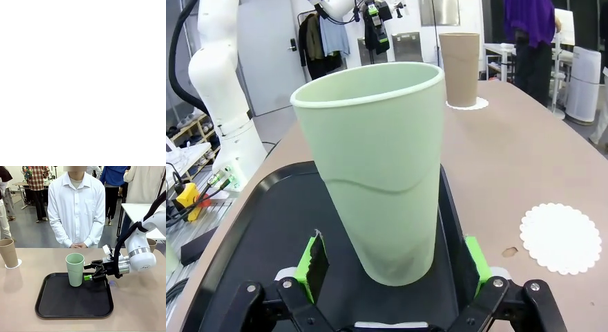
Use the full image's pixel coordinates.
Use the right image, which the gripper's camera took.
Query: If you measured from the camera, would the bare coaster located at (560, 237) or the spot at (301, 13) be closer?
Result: bare coaster located at (560, 237)
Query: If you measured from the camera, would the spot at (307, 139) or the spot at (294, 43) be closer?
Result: spot at (307, 139)
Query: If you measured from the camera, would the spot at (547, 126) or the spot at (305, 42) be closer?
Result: spot at (547, 126)
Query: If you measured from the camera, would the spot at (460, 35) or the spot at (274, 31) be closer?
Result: spot at (460, 35)
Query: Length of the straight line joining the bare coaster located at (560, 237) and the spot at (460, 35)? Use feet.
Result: 1.3
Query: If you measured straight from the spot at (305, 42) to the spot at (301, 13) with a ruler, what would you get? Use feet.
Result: 1.7
